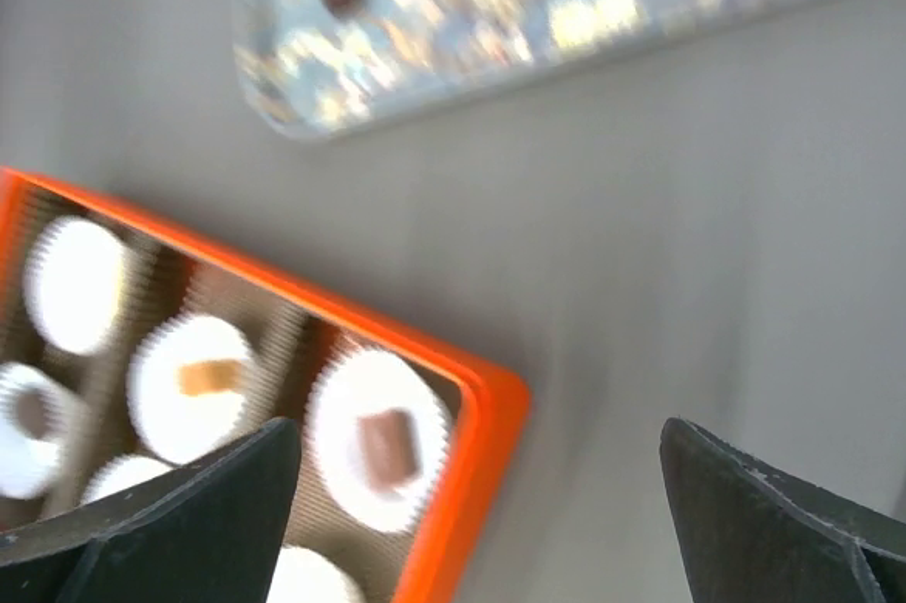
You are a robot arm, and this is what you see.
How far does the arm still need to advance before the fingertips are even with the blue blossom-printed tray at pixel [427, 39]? 23.3 cm
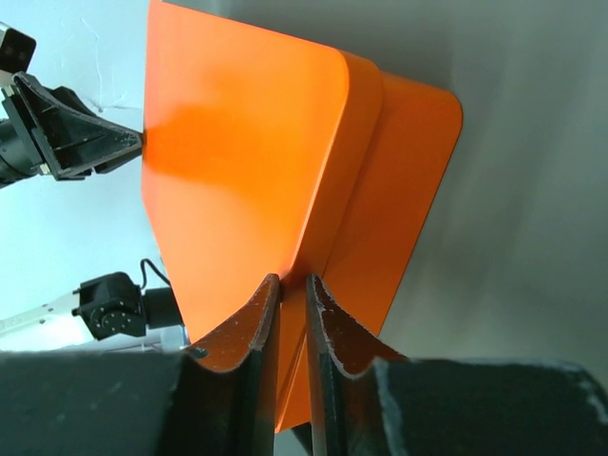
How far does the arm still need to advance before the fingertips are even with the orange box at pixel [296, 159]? 2.9 cm
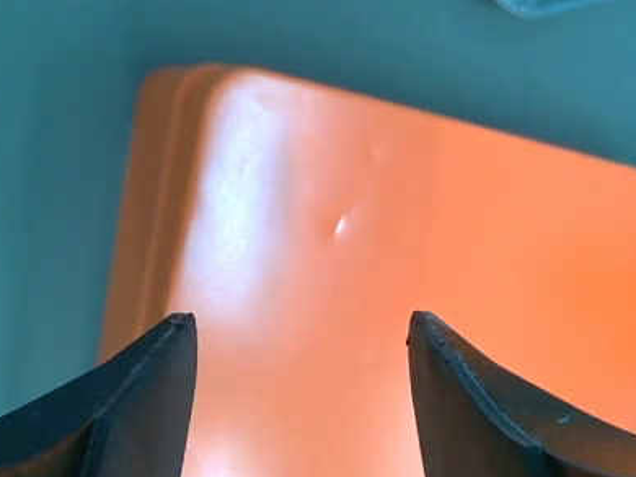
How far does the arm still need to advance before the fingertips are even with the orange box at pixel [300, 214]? 6.5 cm
